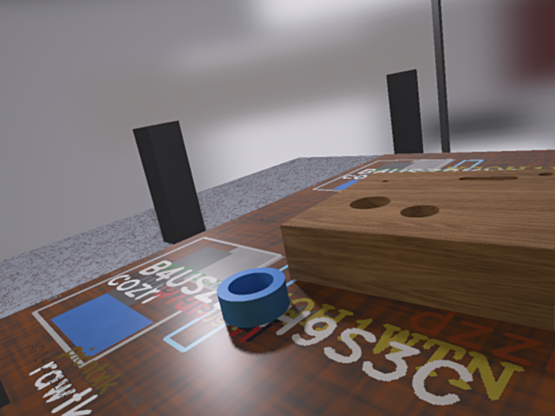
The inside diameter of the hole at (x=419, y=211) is 26 mm.
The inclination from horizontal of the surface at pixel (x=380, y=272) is 90 deg.
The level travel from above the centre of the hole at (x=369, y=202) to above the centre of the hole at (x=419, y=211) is 47 mm.
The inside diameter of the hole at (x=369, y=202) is 32 mm.
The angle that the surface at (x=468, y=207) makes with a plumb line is 90 deg.
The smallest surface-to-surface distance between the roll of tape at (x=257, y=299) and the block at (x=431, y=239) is 20 mm.
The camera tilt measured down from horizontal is 16 deg.
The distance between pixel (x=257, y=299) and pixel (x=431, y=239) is 109 mm.
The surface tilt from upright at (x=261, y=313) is 0 deg.
